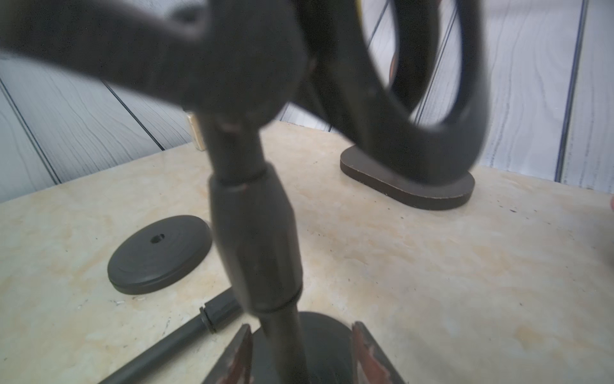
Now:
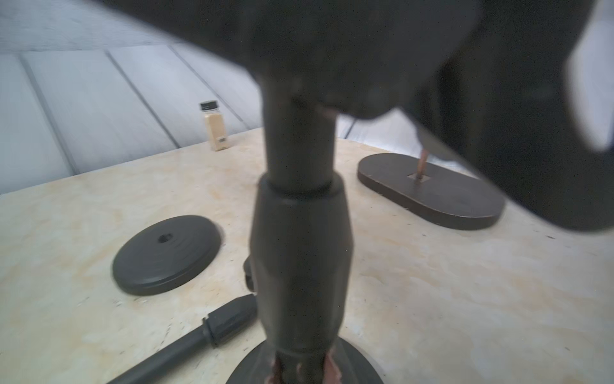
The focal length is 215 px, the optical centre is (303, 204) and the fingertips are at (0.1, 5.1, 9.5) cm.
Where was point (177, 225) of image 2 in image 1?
[168, 225]
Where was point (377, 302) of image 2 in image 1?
[359, 280]
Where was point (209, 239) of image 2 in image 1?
[201, 237]
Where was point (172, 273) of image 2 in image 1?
[167, 270]
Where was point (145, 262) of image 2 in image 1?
[140, 262]
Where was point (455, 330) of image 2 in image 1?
[427, 298]
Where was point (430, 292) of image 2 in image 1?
[406, 268]
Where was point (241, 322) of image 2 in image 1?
[236, 308]
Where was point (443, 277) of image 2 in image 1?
[417, 253]
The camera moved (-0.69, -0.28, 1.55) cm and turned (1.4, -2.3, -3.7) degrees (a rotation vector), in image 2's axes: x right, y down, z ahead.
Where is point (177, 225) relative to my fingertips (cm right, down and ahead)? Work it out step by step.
Same point in image 1: (168, 225)
Lens distortion: small
With the camera's turn undone = (168, 225) rotated by (-1.4, 2.3, 3.7) degrees = (178, 221)
Shift in y = 221 - 225 = -4 px, too small to triangulate
Estimated depth ≈ 27.1 cm
Right of the camera ≈ -15.9 cm
Down from the camera ≈ 2.4 cm
Offset = (right, down, depth) - fingertips = (-15.9, 2.4, 27.1) - (0.1, 5.1, 9.5) = (-16.0, -2.7, 17.6) cm
Between the fingers? no
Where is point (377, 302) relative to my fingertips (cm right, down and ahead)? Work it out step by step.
Same point in image 1: (359, 280)
Lens distortion: small
With the camera's turn undone = (359, 280) rotated by (-1.4, 2.3, 3.7) degrees = (364, 291)
Shift in x = 364 - 377 = -13 px
Pixels from centre = 364 - 303 = 61 px
Depth = (focal length × move right - pixels from centre × move ahead) / shift = (215 × (-0.69) - 61 × 1.55) / (-13) = (-148.35 - 94.55) / (-13) = -242.9 / (-13) = 18.7 cm
Right of the camera ≈ 6.4 cm
Down from the camera ≈ 7.9 cm
Offset = (right, down, depth) - fingertips = (6.4, 7.9, 18.7) - (0.1, 5.1, 9.5) = (6.3, 2.8, 9.2) cm
Between the fingers? no
